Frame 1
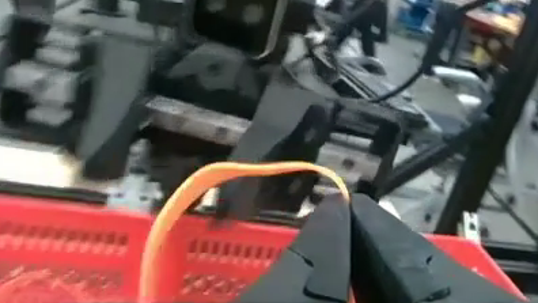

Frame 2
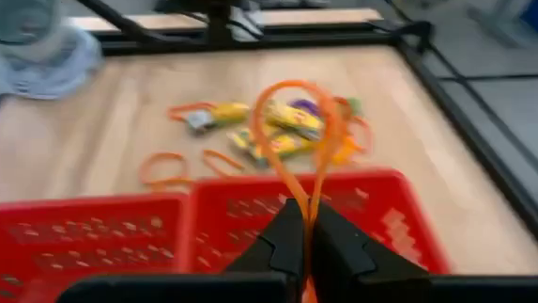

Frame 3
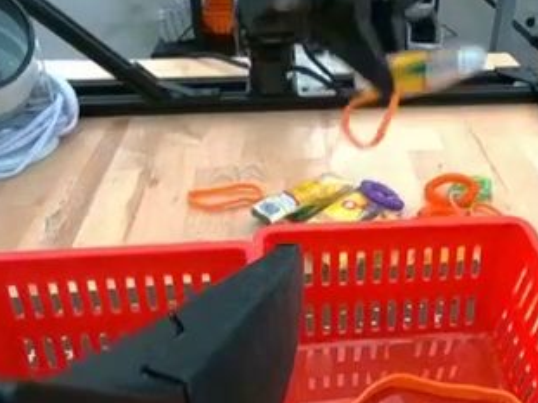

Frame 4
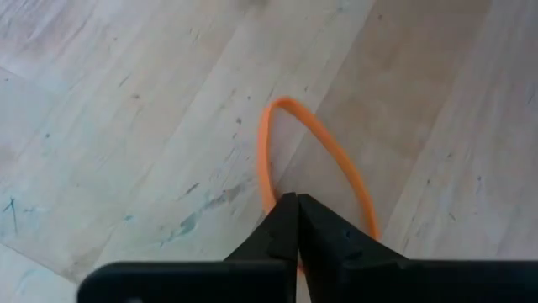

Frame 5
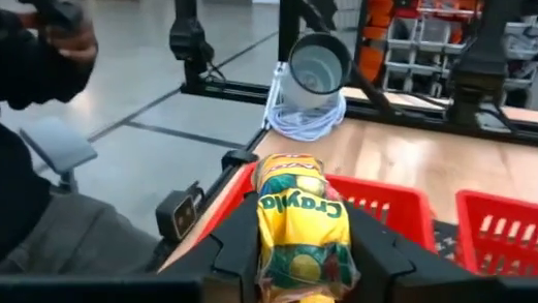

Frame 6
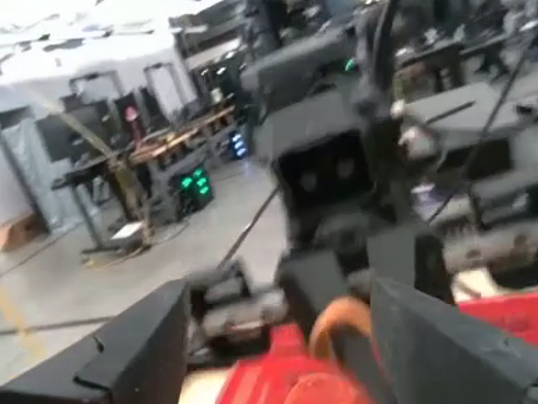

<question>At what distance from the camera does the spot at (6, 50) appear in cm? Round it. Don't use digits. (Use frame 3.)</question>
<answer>sixty-two centimetres</answer>
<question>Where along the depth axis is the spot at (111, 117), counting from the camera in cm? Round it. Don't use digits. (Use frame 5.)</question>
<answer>two hundred fifty-two centimetres</answer>
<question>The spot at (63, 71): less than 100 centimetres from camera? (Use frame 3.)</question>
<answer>yes</answer>
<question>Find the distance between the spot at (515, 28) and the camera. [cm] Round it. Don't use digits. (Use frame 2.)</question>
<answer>two hundred sixty-nine centimetres</answer>
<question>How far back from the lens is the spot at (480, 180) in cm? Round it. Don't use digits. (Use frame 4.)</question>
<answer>nine centimetres</answer>
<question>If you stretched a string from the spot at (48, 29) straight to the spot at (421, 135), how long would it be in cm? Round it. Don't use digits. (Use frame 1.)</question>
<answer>eighty-five centimetres</answer>
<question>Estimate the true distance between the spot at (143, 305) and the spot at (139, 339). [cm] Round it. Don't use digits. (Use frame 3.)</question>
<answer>seventeen centimetres</answer>
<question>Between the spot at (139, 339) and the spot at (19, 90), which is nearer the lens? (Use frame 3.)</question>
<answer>the spot at (139, 339)</answer>
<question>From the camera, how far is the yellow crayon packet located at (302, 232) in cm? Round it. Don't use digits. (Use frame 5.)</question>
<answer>eight centimetres</answer>
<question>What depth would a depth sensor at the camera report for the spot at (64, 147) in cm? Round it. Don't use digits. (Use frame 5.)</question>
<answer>seventy-three centimetres</answer>
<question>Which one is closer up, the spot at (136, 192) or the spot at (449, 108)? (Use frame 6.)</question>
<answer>the spot at (449, 108)</answer>
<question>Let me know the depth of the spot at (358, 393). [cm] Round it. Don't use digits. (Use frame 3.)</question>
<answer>twenty-three centimetres</answer>
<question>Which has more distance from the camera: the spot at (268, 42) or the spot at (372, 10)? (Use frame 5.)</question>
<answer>the spot at (268, 42)</answer>
